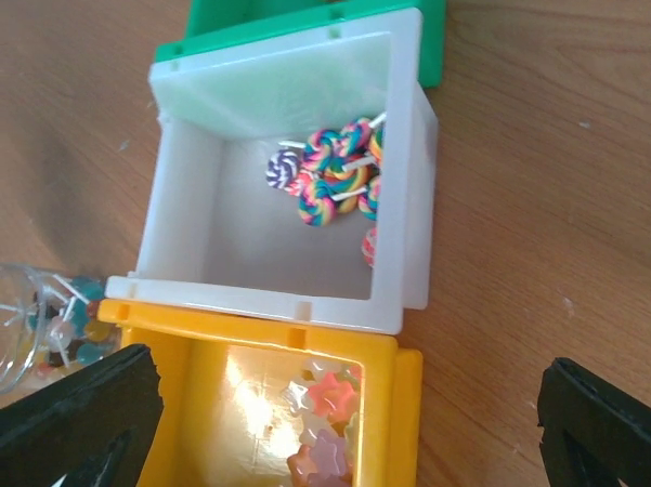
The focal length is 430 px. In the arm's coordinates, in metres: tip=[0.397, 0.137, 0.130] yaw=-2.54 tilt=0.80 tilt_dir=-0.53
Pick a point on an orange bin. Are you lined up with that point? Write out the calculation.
Orange bin: pixel (406, 399)
Where the gripper would land, going straight down: (454, 357)
Gap right in the picture ~ -0.015 m
Gap up in the picture ~ -0.017 m
Picture right, in the arm's axes = (cos(yaw), sin(yaw)) = (cos(-2.54), sin(-2.54)) = (-0.824, -0.566)
Picture up, in the arm's axes = (-sin(yaw), cos(yaw)) = (0.566, -0.824)
Move = gap right * picture right + gap up * picture up = -0.015 * (-0.824, -0.566) + (-0.017) * (0.566, -0.824) = (0.003, 0.022) m
Goal = tip + move = (0.397, 0.137) + (0.003, 0.022) = (0.400, 0.159) m
Length of the move = sqrt(0.003**2 + 0.022**2) = 0.022 m
Lined up (within 0.02 m)? 0.022 >= 0.02, so no
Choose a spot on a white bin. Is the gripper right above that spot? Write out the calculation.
White bin: pixel (272, 298)
Where the gripper would land, going straight down: (454, 357)
Gap right in the picture ~ -0.051 m
Gap up in the picture ~ 0.021 m
Picture right, in the arm's axes = (cos(yaw), sin(yaw)) = (cos(-2.54), sin(-2.54)) = (-0.824, -0.566)
Picture up, in the arm's axes = (-sin(yaw), cos(yaw)) = (0.566, -0.824)
Move = gap right * picture right + gap up * picture up = -0.051 * (-0.824, -0.566) + 0.021 * (0.566, -0.824) = (0.054, 0.012) m
Goal = tip + move = (0.397, 0.137) + (0.054, 0.012) = (0.451, 0.149) m
Length of the move = sqrt(0.054**2 + 0.012**2) = 0.055 m
Lined up (within 0.02 m)? 0.055 >= 0.02, so no
